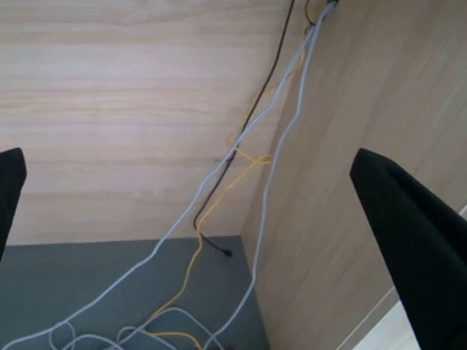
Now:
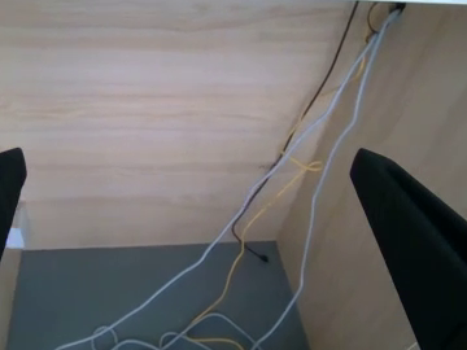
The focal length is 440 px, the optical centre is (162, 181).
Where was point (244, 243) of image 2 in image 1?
[204, 237]
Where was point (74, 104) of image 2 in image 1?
[22, 98]
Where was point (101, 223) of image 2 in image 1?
[62, 218]
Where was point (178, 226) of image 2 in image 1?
[139, 221]
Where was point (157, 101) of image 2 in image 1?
[105, 95]
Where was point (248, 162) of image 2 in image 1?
[203, 156]
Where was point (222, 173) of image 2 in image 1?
[178, 167]
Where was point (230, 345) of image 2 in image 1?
[186, 339]
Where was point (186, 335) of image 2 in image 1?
[144, 329]
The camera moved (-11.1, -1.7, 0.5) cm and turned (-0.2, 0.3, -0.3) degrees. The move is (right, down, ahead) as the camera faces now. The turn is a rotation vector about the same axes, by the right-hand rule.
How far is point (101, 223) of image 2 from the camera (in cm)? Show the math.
Match in image 1: (62, 218)
Lens distortion: small
Corrected for the turn = (62, 218) rotated by (0.2, -0.3, 0.3) degrees = (59, 216)
Shift in x = 59 - 101 = -42 px
Pixels from centre = 59 - 162 = -103 px
Depth = (focal length * move right - pixels from centre * move ahead) / shift = (440 * (-11.1) - (-103) * 0.5) / (-42) = (-4884 - (-51.5)) / (-42) = -4832.5 / (-42) = 115.1 cm
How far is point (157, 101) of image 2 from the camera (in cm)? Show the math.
Match in image 1: (105, 95)
Lens distortion: small
Corrected for the turn = (105, 95) rotated by (0.2, -0.3, 0.3) degrees = (103, 93)
Shift in x = 103 - 157 = -54 px
Pixels from centre = 103 - 162 = -59 px
Depth = (focal length * move right - pixels from centre * move ahead) / shift = (440 * (-11.1) - (-59) * 0.5) / (-54) = (-4884 - (-29.5)) / (-54) = -4854.5 / (-54) = 89.9 cm
